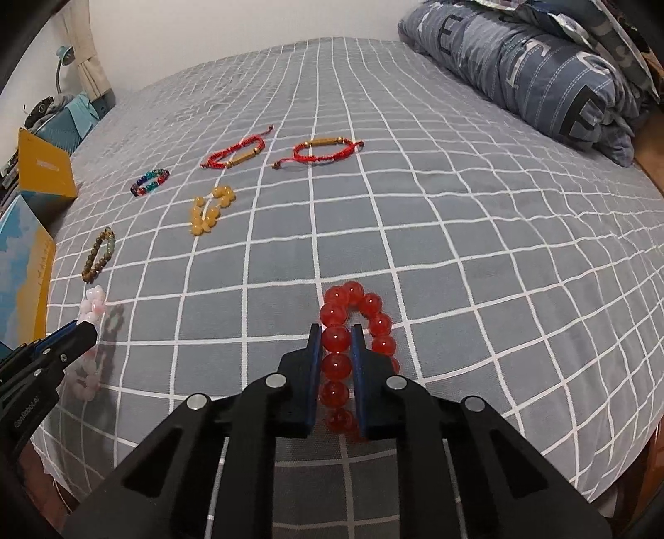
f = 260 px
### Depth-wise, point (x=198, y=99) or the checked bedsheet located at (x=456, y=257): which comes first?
checked bedsheet located at (x=456, y=257)

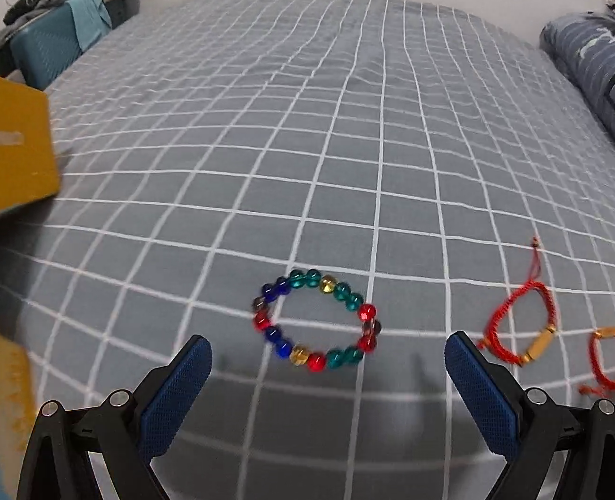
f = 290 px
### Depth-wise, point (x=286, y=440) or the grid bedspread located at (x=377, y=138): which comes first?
point (x=286, y=440)

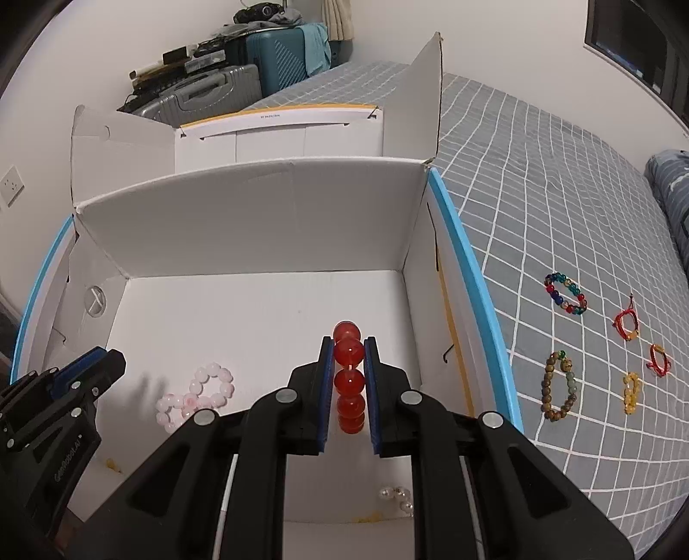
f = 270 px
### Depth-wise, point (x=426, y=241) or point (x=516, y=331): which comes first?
point (x=426, y=241)

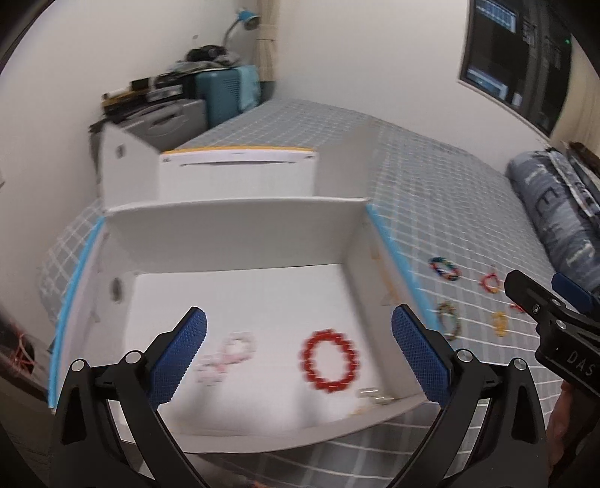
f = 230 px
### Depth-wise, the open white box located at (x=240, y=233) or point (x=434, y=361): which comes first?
point (x=434, y=361)

